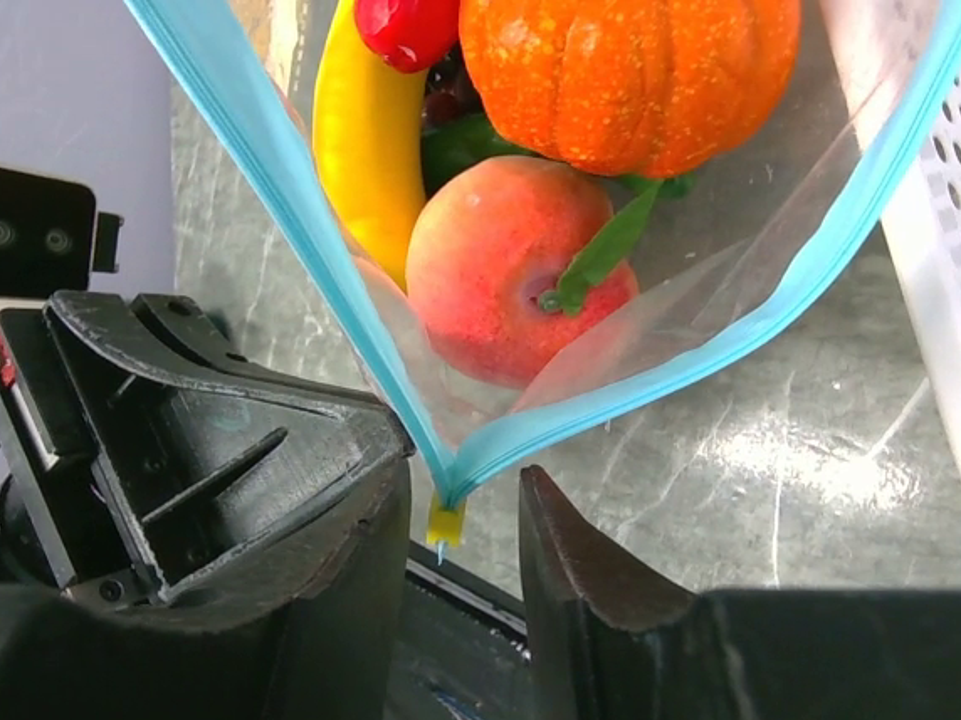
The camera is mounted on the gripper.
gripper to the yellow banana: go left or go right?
left

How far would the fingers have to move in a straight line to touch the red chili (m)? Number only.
0.119

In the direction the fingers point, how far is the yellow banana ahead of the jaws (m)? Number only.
0.117

